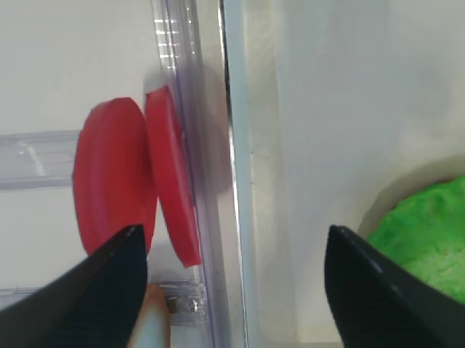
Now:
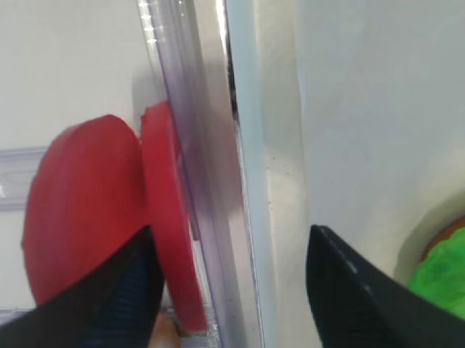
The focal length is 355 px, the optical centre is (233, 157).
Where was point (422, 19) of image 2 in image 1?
[370, 35]
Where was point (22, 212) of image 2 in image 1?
[36, 189]
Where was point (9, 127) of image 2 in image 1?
[35, 112]
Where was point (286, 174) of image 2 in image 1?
[267, 158]
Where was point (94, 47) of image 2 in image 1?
[116, 47]
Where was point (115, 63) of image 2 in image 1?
[131, 61]
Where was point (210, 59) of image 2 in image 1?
[208, 62]
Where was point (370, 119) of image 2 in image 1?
[333, 112]
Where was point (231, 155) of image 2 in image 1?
[222, 140]
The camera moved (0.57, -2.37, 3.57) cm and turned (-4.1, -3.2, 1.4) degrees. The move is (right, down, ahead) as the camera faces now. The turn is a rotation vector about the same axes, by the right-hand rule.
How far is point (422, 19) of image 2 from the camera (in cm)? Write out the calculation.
Match in image 1: (370, 35)
Lens distortion: small
Corrected for the turn = (370, 35) rotated by (4.1, 3.2, -1.4) degrees = (394, -1)
Disparity in x = 394 − 422 = -28 px
Pixels from centre = 394 − 233 = 161 px
Depth = (focal length × move right − pixels from centre × move ahead) / disparity = (355 × 0.57 − 161 × 3.57) / (-28) = (202.35 − 574.77) / (-28) = -372.42 / (-28) = 13.3 cm
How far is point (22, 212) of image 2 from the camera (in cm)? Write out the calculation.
Match in image 1: (36, 189)
Lens distortion: small
Corrected for the turn = (36, 189) rotated by (4.1, 3.2, -1.4) degrees = (62, 167)
Disparity in y = 167 − 212 = -45 px
Pixels from centre = 167 − 157 = 10 px
Depth = (focal length × move down − pixels from centre × move ahead) / disparity = (355 × (-2.37) − 10 × 3.57) / (-45) = (-841.35 − 35.7) / (-45) = -877.05 / (-45) = 19.5 cm
